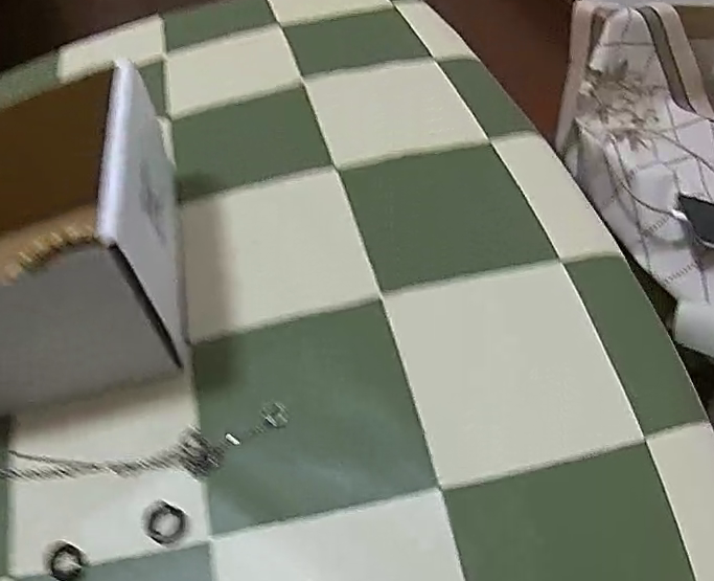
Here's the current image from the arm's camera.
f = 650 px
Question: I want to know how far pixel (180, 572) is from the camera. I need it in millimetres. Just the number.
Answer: 188

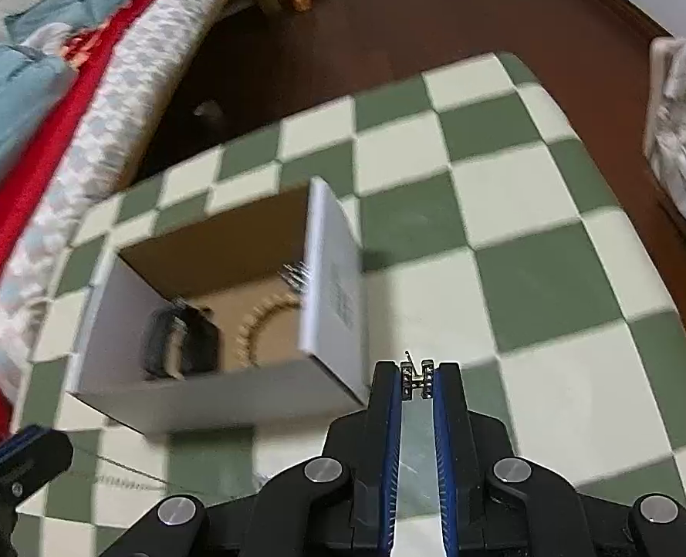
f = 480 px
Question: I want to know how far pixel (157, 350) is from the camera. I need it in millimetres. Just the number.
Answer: 284

